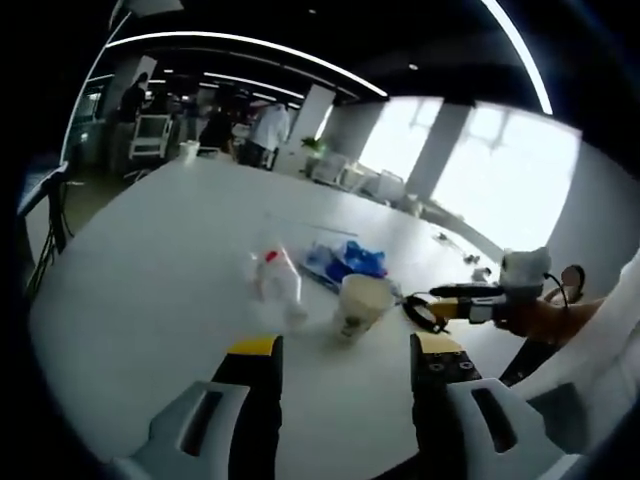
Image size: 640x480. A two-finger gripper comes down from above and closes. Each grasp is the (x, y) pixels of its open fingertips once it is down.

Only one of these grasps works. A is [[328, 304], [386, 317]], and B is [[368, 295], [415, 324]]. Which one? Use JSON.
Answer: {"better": "A", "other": "finger_hits_object"}

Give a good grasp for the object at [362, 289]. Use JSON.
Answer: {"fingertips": [[332, 291], [387, 323]]}

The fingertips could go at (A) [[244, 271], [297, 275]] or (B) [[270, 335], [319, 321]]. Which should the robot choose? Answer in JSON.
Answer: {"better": "A", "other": "off_balance"}

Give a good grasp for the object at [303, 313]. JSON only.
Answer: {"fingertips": [[251, 268], [302, 291]]}

